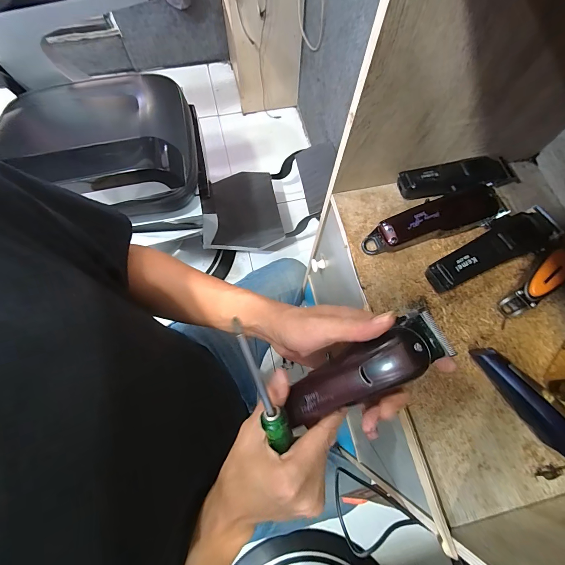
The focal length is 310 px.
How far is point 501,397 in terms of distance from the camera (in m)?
0.327

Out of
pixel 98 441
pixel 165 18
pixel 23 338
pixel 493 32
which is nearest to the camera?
pixel 23 338

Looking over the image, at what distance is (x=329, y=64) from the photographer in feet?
3.747

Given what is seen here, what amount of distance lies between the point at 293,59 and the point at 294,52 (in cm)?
3.5

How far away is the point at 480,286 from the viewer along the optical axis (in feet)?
1.213

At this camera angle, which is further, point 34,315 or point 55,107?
point 55,107

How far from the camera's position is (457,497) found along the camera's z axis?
0.968ft

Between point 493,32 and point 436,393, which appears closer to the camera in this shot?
point 493,32

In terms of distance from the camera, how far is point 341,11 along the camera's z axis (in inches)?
37.55

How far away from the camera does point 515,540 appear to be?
0.821 ft

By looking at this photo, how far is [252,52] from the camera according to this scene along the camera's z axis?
1.346 meters

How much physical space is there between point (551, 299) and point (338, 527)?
0.988m

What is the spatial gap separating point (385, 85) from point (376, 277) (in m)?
0.196

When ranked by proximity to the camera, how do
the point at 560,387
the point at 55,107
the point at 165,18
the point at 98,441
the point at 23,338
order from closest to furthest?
the point at 23,338 → the point at 98,441 → the point at 560,387 → the point at 55,107 → the point at 165,18

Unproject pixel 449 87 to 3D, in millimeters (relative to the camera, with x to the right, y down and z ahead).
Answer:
(153, -180, 284)

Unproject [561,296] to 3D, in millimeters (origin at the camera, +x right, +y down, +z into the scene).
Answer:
(329, 16, 364)

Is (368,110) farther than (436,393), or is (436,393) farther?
(436,393)

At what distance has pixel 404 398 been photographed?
0.250 m

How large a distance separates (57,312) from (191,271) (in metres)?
0.181

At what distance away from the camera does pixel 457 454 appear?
1.007 feet

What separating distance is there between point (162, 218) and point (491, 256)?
0.735 meters

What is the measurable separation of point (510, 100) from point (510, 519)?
1.332ft

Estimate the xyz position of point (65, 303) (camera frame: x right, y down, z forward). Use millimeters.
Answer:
(-154, 15, 217)
